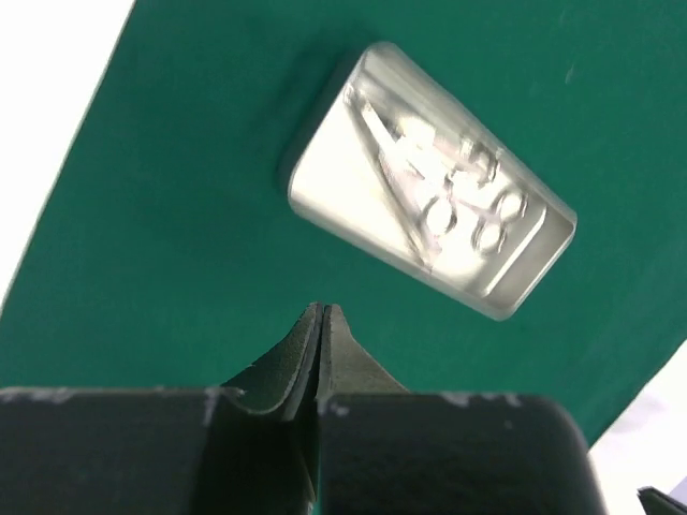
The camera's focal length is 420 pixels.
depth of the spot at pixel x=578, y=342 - 15.9 inches
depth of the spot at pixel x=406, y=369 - 13.4 inches
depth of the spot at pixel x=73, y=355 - 9.5 inches
